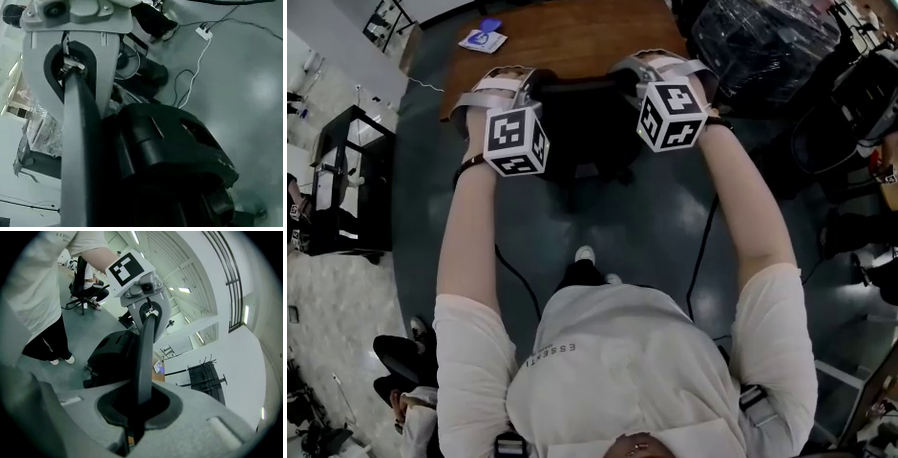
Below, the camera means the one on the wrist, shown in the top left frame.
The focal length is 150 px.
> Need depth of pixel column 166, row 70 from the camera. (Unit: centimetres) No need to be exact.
173 centimetres
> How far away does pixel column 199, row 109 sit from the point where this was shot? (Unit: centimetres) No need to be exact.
132 centimetres
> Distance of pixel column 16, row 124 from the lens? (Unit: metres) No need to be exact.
2.27 metres
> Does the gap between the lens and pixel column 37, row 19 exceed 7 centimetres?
Yes
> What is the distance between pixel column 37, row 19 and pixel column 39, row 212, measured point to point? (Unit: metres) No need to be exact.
2.02 metres
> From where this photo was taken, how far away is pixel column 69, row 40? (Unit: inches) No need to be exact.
5 inches
